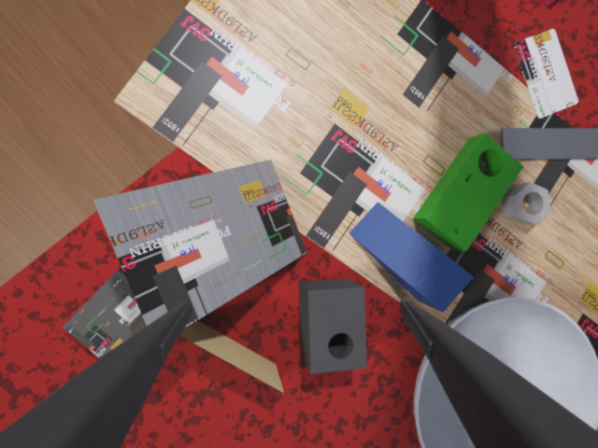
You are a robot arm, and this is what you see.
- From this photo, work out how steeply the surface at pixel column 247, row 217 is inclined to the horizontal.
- 44°
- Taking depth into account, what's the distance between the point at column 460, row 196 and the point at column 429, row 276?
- 8.5 cm
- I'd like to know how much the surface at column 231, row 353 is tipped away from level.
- 90°
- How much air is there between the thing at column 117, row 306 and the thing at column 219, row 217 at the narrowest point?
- 1.1 cm
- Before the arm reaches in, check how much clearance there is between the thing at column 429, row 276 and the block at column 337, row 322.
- 3.4 cm
